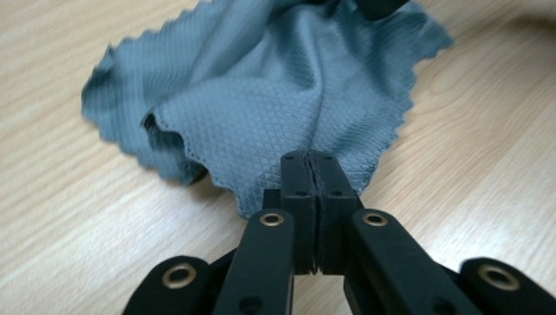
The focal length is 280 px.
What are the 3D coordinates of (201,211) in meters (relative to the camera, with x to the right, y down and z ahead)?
(-0.032, 0.024, 0.122)

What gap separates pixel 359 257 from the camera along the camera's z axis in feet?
0.212

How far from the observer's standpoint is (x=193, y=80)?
0.132 m

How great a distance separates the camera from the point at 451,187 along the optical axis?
0.127m

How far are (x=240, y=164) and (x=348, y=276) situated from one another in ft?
0.168

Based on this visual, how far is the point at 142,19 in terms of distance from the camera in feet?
0.584

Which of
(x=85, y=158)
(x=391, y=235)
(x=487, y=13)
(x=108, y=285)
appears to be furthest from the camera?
(x=487, y=13)

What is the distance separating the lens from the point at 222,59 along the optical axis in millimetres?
143

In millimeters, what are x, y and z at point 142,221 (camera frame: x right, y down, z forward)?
(-57, 27, 119)

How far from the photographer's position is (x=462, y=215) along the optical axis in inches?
4.78

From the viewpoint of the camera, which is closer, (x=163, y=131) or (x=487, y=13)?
(x=163, y=131)

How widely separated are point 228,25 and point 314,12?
0.055 meters

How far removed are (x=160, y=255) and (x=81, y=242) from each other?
33 mm

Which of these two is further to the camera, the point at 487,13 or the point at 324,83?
the point at 487,13

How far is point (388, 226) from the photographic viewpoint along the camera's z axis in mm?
68

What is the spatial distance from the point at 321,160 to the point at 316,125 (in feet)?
0.109

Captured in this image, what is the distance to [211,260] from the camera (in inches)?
4.43

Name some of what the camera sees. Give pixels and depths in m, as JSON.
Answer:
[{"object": "cloth", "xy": [276, 99], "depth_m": 0.121}]
